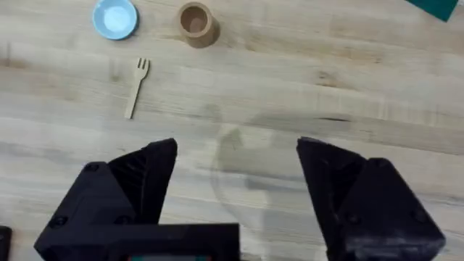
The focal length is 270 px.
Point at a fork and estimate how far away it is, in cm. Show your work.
Position in the image: (142, 67)
Edges: (125, 117), (145, 59)
Size in the image = sqrt((145 - 125)**2 + (117 - 59)**2) = 61 px
Real size ~ 11.3 cm
Distance = focal length * real size / size in the image = 270 * 11.3 / 61 = 50.0 cm
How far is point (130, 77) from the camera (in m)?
0.485
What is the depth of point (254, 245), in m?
0.488
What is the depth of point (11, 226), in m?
0.484
